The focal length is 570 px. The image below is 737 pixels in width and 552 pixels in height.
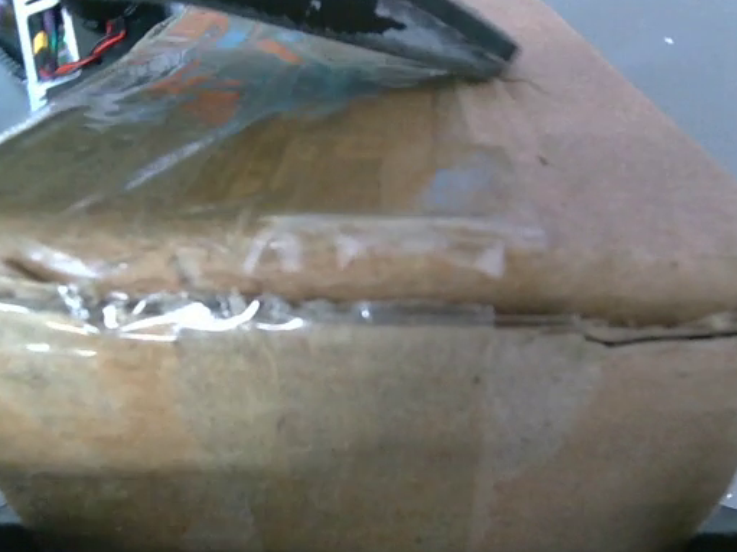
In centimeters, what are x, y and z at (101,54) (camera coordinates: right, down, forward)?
(-17.9, -14.9, 38.6)

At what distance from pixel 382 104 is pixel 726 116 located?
33.2 cm

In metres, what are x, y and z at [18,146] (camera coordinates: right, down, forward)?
(-0.037, -0.014, 0.061)

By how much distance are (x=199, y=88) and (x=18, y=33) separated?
418 millimetres

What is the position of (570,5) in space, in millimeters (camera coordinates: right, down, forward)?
(122, -164, 344)

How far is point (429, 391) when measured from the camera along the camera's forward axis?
0.171 feet

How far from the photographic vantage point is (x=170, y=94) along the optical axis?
70 mm

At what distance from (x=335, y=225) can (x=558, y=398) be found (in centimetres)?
2.6

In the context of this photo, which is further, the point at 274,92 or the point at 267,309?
the point at 274,92

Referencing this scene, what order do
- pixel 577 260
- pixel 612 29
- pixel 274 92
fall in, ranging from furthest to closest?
pixel 612 29 → pixel 274 92 → pixel 577 260

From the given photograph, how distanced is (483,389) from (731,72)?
35.9 cm

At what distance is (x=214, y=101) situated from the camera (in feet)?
0.225

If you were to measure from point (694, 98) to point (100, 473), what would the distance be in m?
0.366

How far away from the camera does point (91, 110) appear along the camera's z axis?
6.8cm

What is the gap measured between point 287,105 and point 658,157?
43mm

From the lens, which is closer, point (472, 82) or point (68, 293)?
point (68, 293)

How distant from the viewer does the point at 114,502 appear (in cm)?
3.3

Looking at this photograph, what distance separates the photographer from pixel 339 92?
72mm

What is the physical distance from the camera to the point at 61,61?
0.388 m

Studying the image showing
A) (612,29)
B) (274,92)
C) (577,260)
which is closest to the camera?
(577,260)

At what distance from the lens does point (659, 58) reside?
13.04 inches

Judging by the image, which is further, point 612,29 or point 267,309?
point 612,29

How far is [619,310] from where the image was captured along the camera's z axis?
5.1 cm
